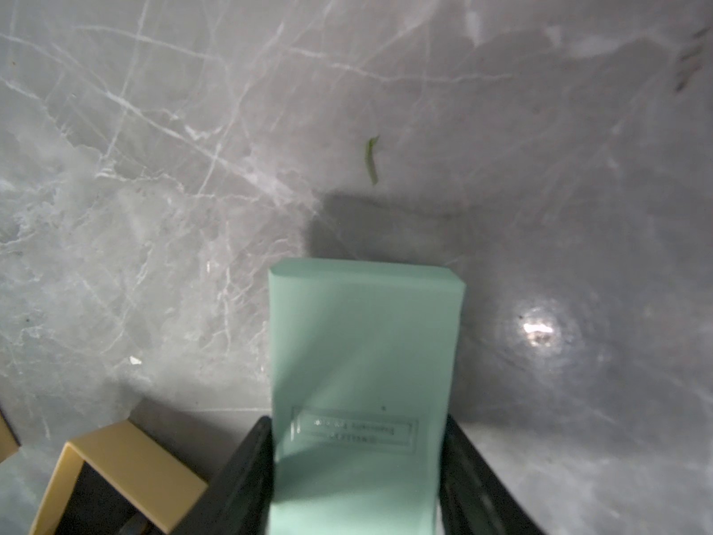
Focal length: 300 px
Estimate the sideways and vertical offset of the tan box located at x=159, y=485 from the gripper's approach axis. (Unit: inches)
Move the gripper 3.0 inches to the left and 1.7 inches down.
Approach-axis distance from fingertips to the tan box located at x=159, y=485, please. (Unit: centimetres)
Close to 0.8 centimetres.
